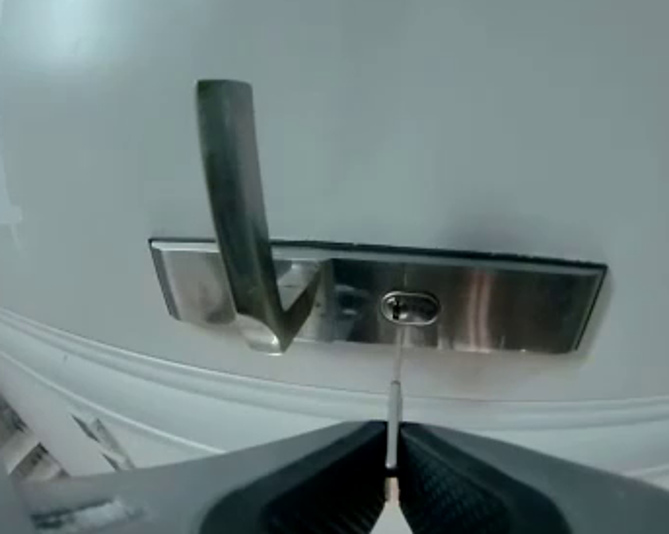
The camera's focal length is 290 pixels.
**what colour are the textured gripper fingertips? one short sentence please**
the gripper fingertips are black.

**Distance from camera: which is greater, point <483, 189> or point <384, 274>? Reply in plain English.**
Of the two, point <483, 189> and point <384, 274>, the farther is point <384, 274>.

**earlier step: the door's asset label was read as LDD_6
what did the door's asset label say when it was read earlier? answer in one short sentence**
the asset label said LDD_6.

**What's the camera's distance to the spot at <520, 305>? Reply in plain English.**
The spot at <520, 305> sits 15 centimeters from the camera.

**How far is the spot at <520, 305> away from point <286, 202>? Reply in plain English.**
Going straight from the spot at <520, 305> to point <286, 202> covers 15 centimeters.

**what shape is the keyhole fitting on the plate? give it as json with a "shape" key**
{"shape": "oval"}

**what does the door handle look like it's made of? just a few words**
brushed metal, maybe steel

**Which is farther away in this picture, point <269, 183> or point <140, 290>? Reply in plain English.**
Given point <269, 183> and point <140, 290>, the farther one from the lens is point <140, 290>.

